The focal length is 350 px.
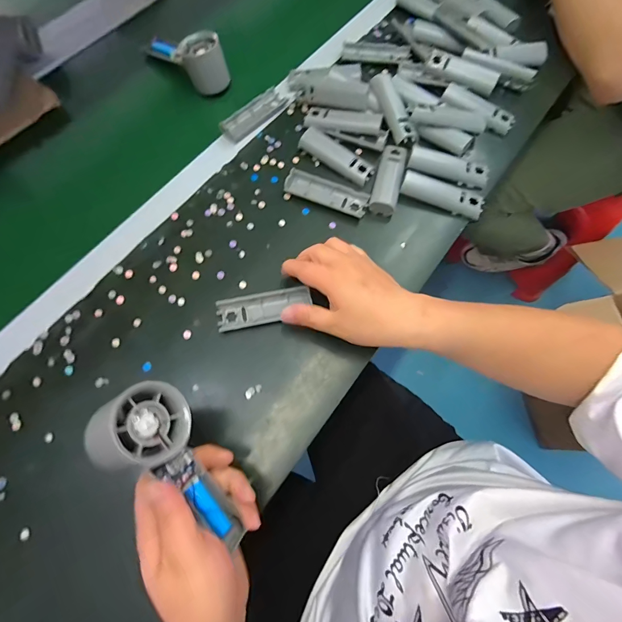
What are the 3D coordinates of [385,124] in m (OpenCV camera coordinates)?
(0.102, -0.256, 0.474)

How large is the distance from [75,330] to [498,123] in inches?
23.81

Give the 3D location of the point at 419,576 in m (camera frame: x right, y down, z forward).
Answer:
(0.099, 0.241, 0.312)

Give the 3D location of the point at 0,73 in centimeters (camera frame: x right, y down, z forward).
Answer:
(-44.0, -33.7, 49.0)

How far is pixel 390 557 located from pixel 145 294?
0.379 meters

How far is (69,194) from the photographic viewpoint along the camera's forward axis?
2.079 feet

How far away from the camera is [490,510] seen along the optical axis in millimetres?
319

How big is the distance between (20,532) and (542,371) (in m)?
0.519

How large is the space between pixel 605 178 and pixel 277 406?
90.4 cm

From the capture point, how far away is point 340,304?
32.8 cm

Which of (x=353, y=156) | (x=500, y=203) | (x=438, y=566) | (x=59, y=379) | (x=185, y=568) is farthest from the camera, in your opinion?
(x=500, y=203)

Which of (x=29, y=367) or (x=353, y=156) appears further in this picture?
(x=353, y=156)

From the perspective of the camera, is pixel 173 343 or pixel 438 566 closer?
pixel 438 566

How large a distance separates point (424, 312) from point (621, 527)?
207 millimetres

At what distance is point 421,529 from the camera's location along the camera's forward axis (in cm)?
34.9

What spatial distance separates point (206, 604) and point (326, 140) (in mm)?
485

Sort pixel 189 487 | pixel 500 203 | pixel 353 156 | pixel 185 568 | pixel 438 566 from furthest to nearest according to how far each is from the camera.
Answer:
pixel 500 203 > pixel 353 156 > pixel 438 566 > pixel 189 487 > pixel 185 568

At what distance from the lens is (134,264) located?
1.350ft

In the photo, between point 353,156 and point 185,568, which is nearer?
point 185,568

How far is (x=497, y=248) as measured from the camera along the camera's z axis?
3.003ft

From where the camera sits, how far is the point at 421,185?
0.436 metres

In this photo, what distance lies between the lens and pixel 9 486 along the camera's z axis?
330 mm

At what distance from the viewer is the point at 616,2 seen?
0.505 metres
